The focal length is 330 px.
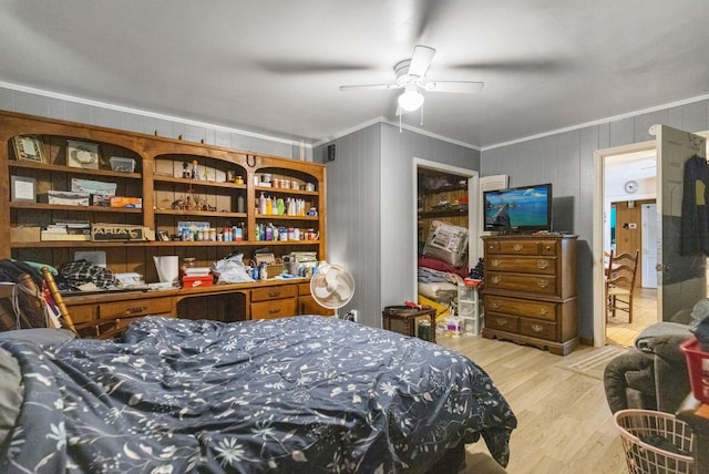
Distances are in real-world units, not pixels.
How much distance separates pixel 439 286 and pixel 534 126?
7.19 ft

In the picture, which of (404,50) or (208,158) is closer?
(404,50)

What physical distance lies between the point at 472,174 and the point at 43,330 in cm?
436

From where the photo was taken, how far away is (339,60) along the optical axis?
7.29 feet

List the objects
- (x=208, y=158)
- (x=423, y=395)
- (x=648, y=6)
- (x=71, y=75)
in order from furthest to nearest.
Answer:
(x=208, y=158) > (x=71, y=75) > (x=648, y=6) > (x=423, y=395)

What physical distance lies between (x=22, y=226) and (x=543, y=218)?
15.4 feet

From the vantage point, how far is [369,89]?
8.61 ft

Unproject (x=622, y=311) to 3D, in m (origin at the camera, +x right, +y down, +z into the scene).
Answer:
(4.14, 1.16, 5.05)

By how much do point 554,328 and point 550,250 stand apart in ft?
2.56

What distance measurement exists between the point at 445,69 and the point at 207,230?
2612mm

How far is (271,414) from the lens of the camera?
1082mm

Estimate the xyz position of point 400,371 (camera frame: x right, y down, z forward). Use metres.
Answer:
(0.20, 0.59, 1.43)

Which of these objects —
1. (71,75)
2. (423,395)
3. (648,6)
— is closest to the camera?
(423,395)

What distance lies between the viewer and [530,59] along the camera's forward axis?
2.19 m

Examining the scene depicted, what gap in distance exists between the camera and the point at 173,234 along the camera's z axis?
324 cm

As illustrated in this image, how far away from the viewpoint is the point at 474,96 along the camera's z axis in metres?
2.79

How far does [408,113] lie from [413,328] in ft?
6.92

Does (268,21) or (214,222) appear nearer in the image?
(268,21)

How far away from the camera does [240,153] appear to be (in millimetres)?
3377

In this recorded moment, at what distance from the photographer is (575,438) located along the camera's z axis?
1917 mm

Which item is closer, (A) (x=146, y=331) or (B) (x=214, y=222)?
(A) (x=146, y=331)

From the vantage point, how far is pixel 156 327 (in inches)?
70.9

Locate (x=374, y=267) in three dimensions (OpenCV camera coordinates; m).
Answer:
(0.21, 0.31, 3.37)
